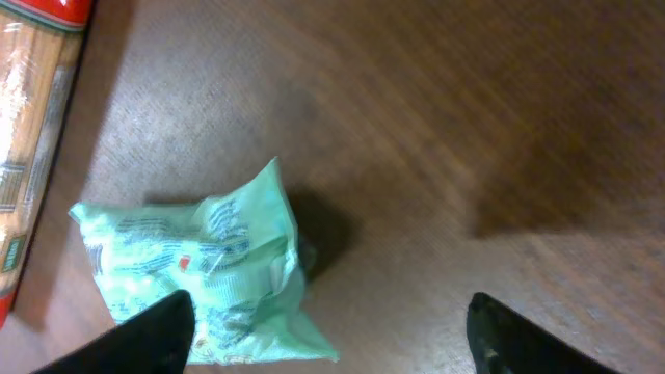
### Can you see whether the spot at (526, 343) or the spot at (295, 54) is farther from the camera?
the spot at (295, 54)

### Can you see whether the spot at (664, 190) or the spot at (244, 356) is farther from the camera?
the spot at (244, 356)

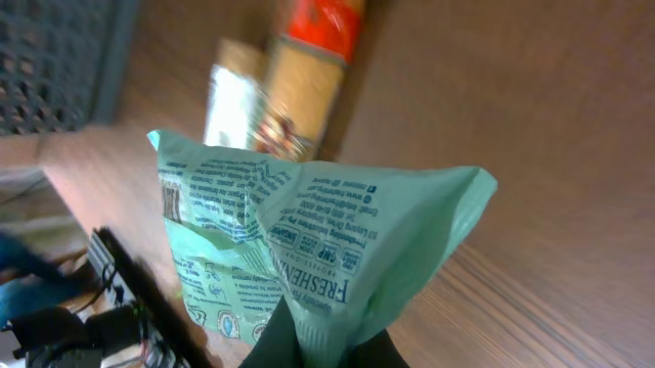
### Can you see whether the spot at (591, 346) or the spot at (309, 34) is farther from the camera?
the spot at (309, 34)

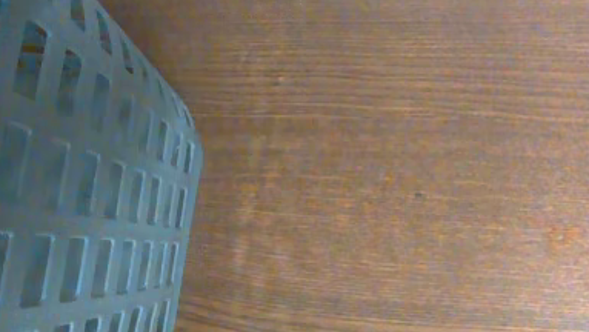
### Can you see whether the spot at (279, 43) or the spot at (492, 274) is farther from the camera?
the spot at (279, 43)

